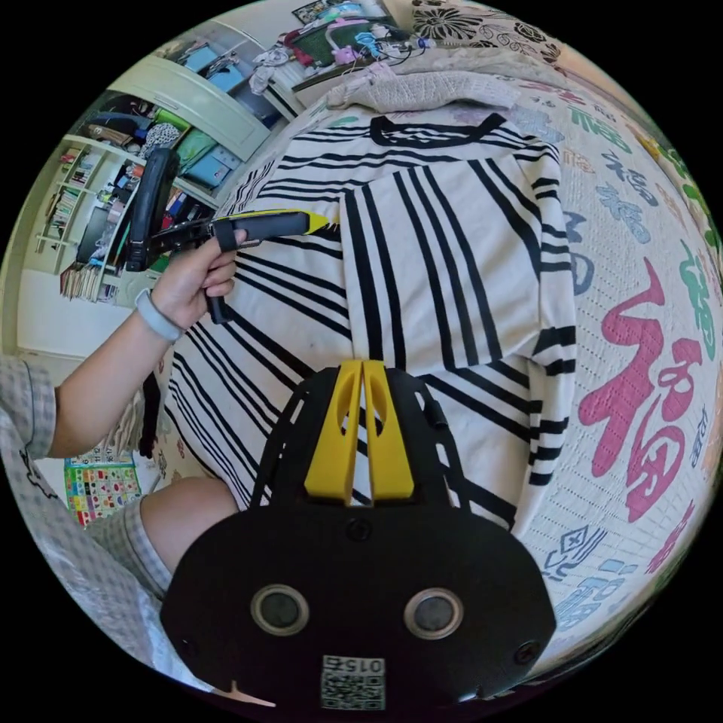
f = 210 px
Depth to the surface at (471, 520), please.
Roughly 44 mm from the viewpoint.
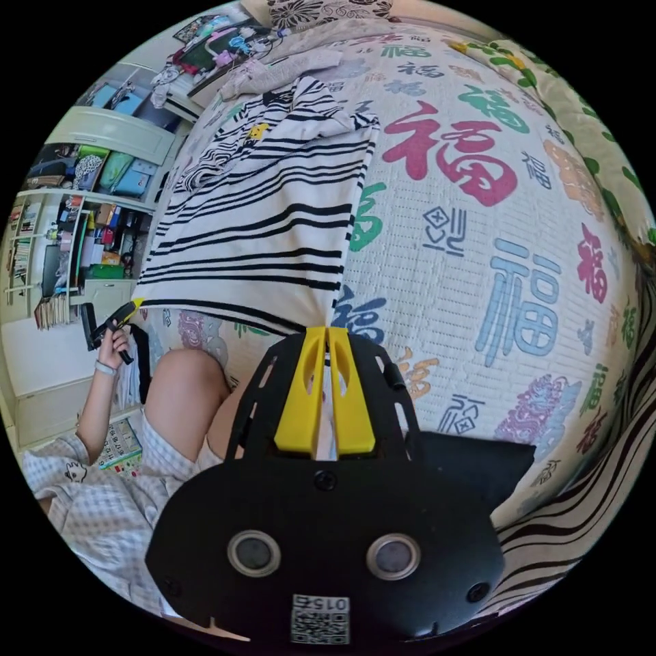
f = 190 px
Depth to the surface at (437, 193), please.
Roughly 176 mm from the viewpoint.
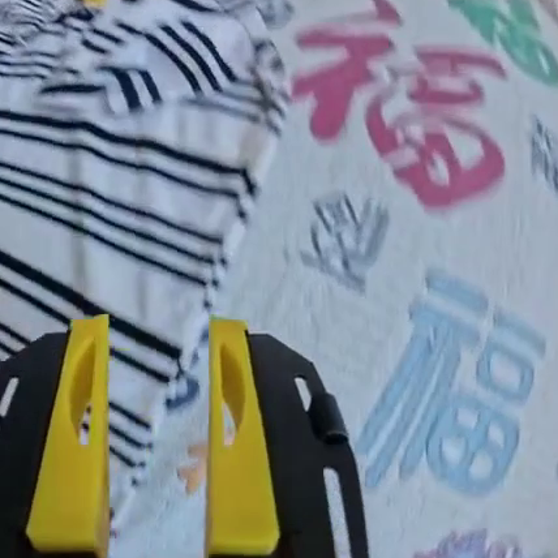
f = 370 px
Depth to the surface at (432, 250), please.
Roughly 269 mm from the viewpoint.
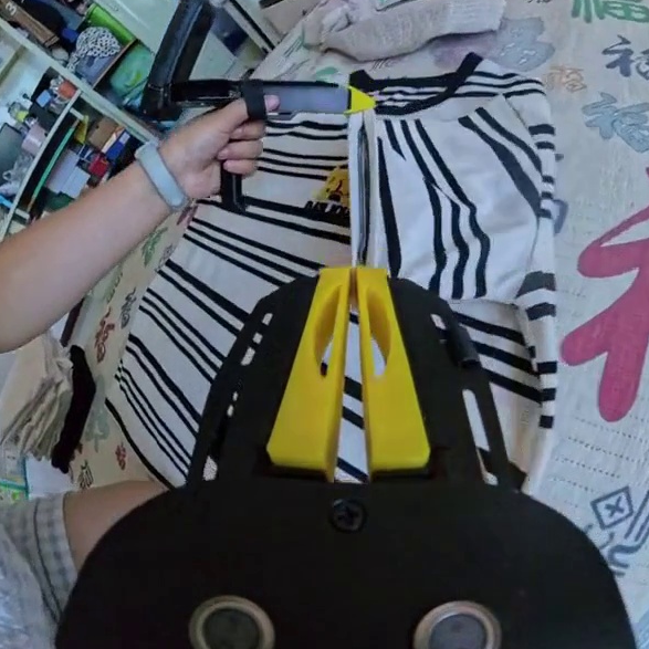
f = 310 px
Depth to the surface at (538, 237), please.
Roughly 185 mm from the viewpoint.
